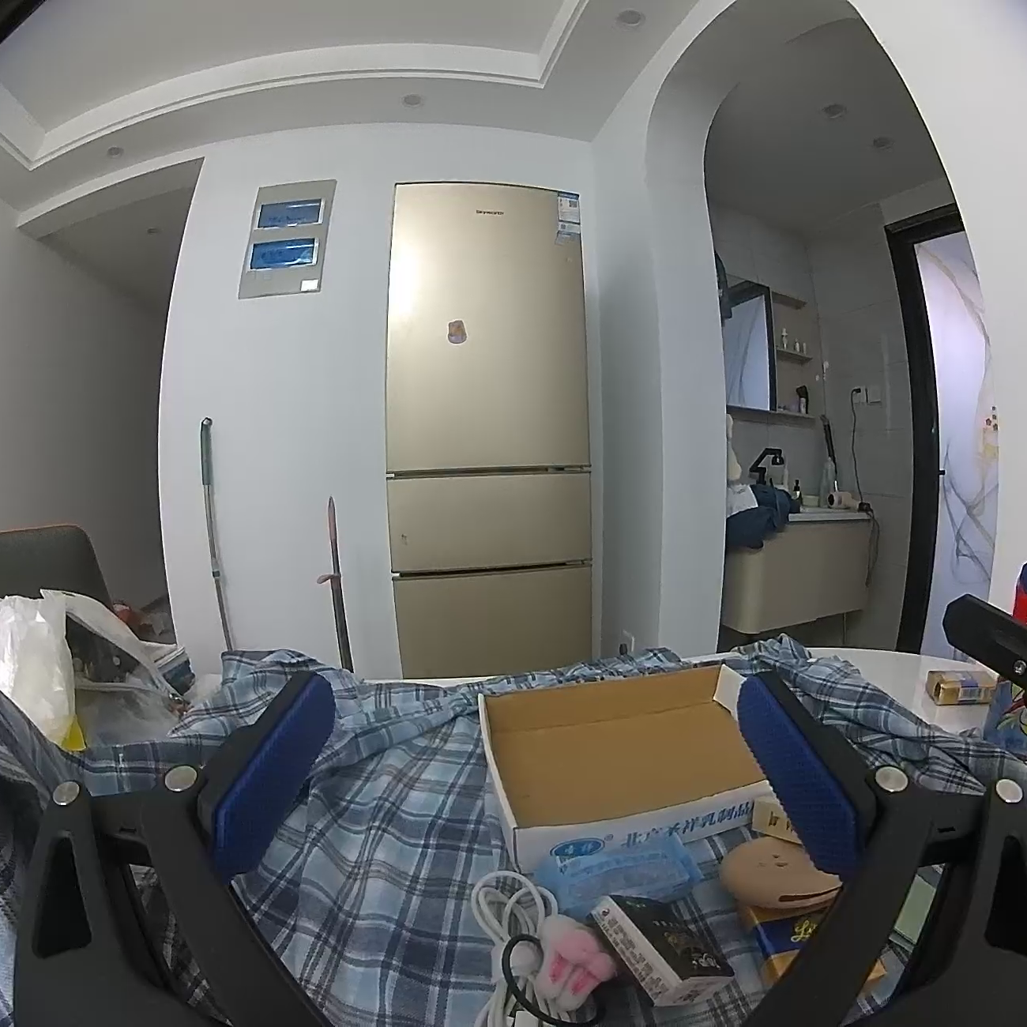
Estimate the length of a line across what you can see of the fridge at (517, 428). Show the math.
Physical size ≈ 51.3 cm
Edges: (387, 431), (588, 427)
Size in pixels = sqrt((588 - 387)^2 + (431 - 427)^2) = 201 px
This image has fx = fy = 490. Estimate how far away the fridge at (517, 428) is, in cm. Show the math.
Depth = focal length * physical size / size in pixels = 490 * 51.3 / 201 = 125.1 cm
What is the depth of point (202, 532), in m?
1.448
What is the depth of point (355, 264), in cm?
147.5
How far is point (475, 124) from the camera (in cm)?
148.3
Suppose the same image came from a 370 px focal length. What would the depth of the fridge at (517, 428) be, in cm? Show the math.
Depth = focal length * physical size / size in pixels = 370 * 51.3 / 201 = 94.4 cm
